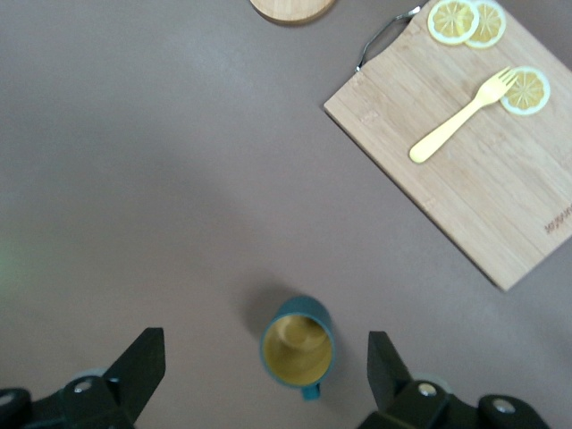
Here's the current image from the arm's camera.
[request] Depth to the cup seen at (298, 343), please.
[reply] 45.3 centimeters
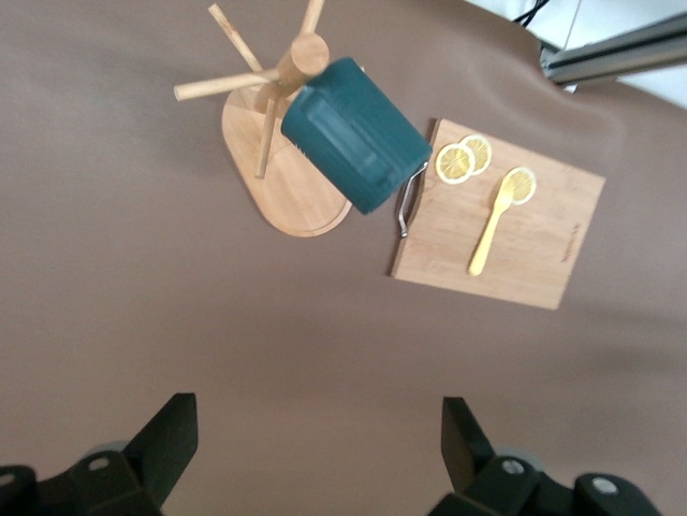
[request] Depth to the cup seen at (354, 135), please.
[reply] 25.0 centimeters
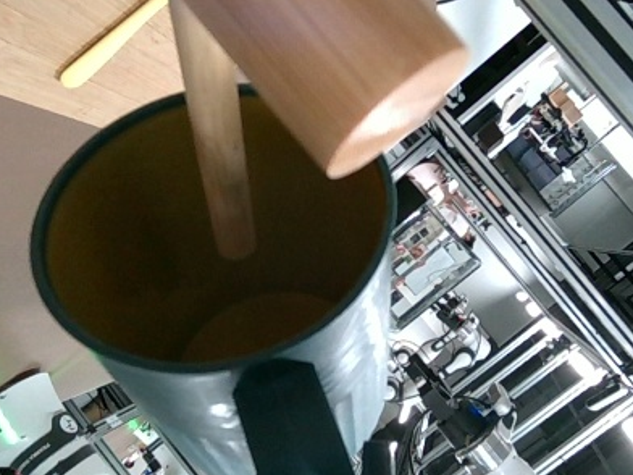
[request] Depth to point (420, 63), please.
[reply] 7.2 centimeters
